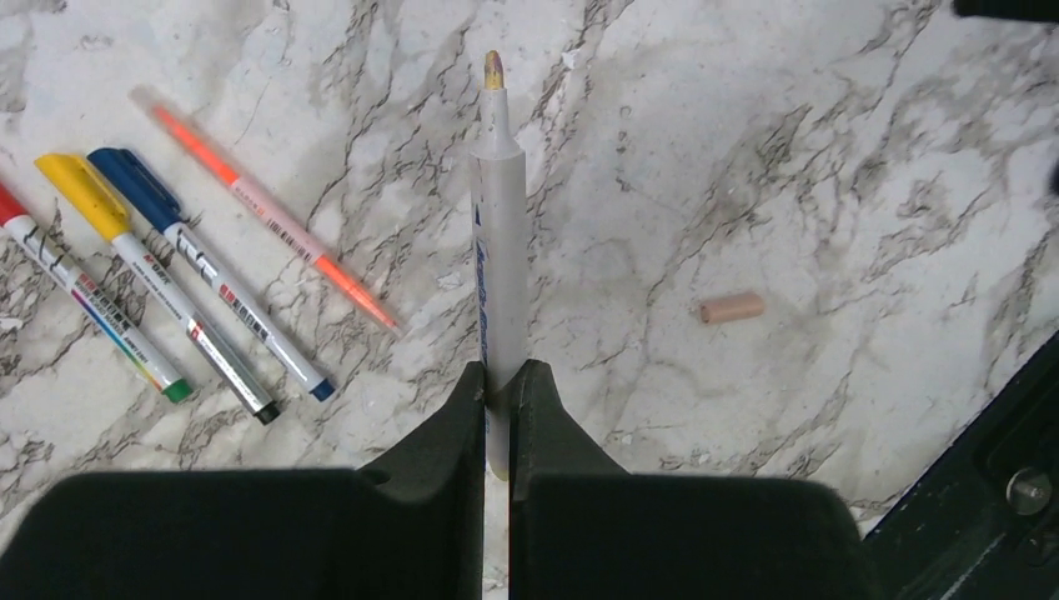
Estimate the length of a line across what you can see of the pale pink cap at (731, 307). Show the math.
True size ~ 3.5 cm
Edges: (700, 315), (763, 300)
Apparent size = sqrt((763 - 700)**2 + (315 - 300)**2) = 65 px
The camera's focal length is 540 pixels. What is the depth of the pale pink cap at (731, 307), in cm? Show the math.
Depth = focal length * true size / apparent size = 540 * 3.5 / 65 = 29.1 cm
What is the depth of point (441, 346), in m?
0.266
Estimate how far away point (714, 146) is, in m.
0.278
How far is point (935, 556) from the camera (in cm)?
32.1
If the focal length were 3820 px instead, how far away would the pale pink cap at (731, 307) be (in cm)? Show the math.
Depth = focal length * true size / apparent size = 3820 * 3.5 / 65 = 205.7 cm
